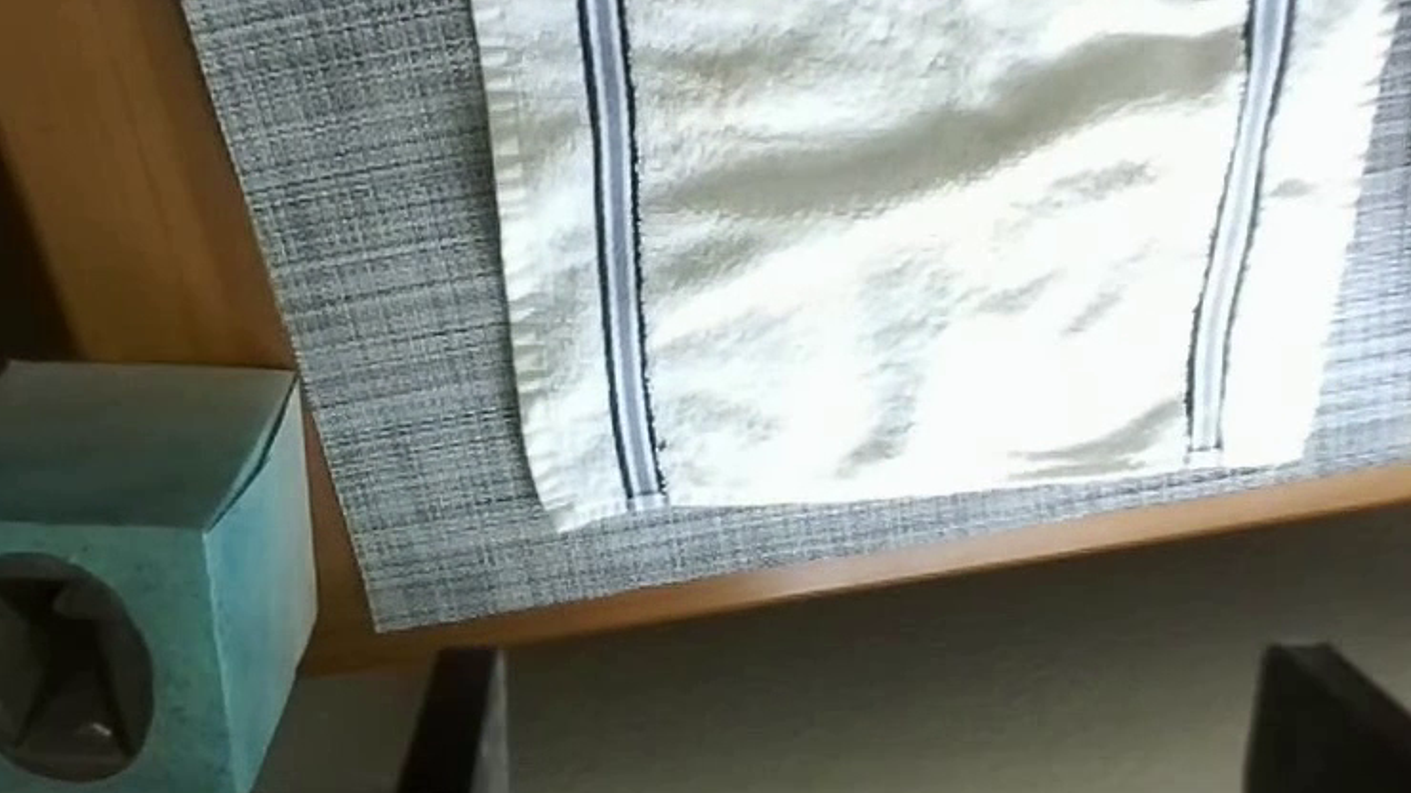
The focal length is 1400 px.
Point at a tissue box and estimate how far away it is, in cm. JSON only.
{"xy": [81, 548], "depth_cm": 42.9}
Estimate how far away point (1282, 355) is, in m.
0.545
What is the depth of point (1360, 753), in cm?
13.9
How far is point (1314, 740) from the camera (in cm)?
14.7
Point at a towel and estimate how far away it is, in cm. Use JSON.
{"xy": [927, 81], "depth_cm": 49.1}
